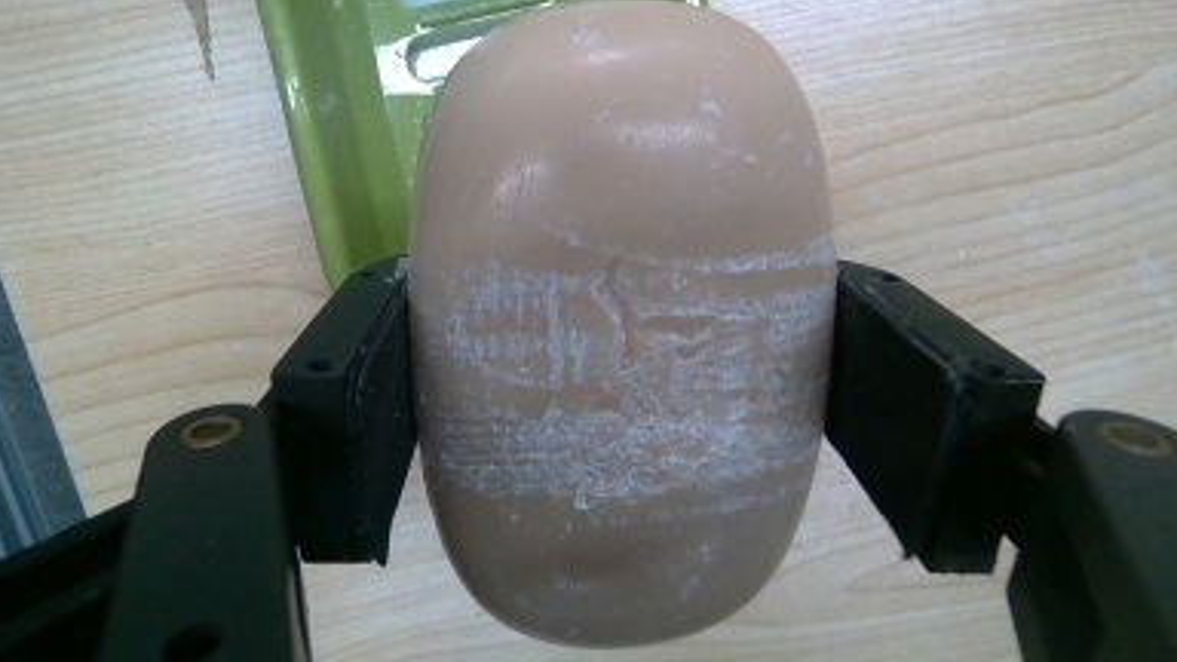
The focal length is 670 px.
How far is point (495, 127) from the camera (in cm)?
6.8
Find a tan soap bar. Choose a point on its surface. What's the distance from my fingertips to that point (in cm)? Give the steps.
Where the fingertips would meet: at (611, 306), depth: about 11.2 cm
Tan soap bar: at (626, 258), depth: about 6.9 cm
Forward = object depth - fingertip depth = 6.9 - 11.2 = -4.3 cm
Right of the fingertips: about -0.2 cm
Down from the fingertips: about -0.6 cm
Straight-line distance = sqrt(forward^2 + right^2 + down^2) = sqrt((-4.3)^2 + (-0.2)^2 + (-0.6)^2) = 4.3 cm
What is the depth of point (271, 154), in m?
0.175
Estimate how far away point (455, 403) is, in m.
0.075
